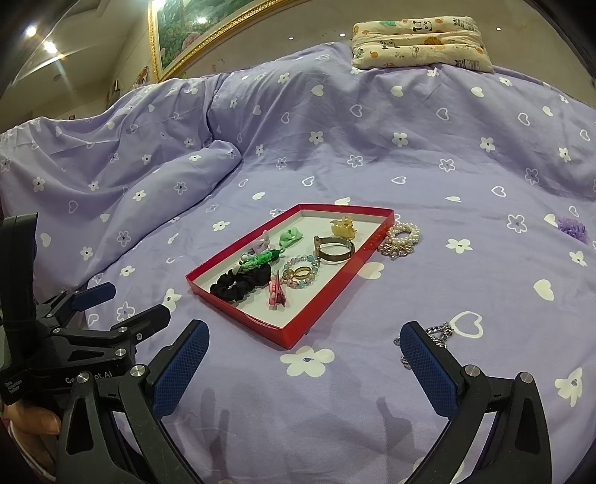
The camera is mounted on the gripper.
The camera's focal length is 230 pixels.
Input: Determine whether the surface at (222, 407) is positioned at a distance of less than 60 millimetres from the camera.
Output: No.
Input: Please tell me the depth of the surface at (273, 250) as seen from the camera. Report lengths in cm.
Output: It's roughly 34.6 centimetres from the lens.
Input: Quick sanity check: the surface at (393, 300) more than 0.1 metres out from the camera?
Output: Yes.
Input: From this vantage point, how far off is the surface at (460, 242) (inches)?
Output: Around 11.0 inches.
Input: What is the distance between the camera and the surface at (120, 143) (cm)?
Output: Estimated at 56.3 centimetres.
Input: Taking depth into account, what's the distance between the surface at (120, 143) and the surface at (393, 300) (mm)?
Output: Around 948 millimetres, point to point.
